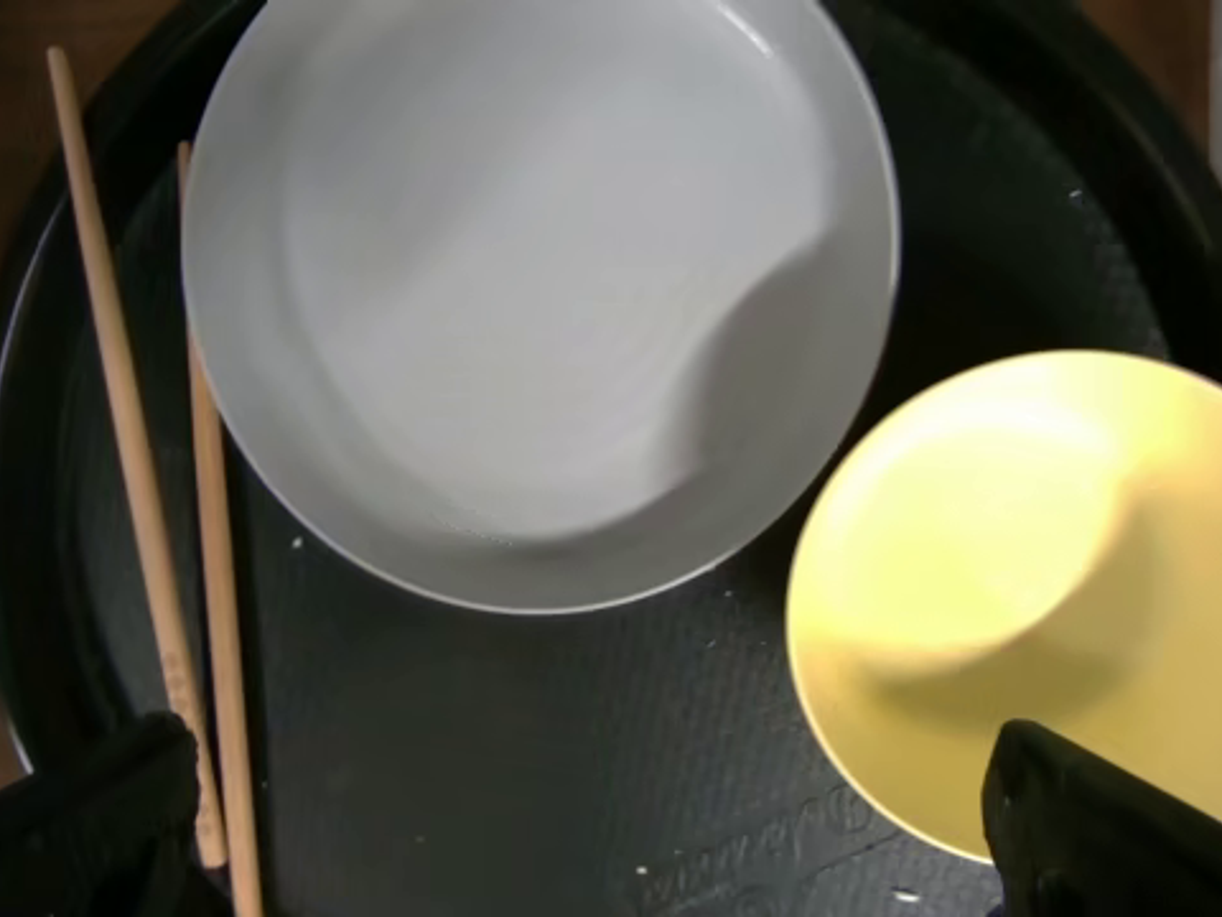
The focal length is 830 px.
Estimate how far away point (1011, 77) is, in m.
0.211
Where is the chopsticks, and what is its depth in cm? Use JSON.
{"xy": [151, 515], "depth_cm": 23.9}
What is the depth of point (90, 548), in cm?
25.8
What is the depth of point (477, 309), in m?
0.235
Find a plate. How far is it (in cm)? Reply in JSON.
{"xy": [546, 284], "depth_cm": 23.2}
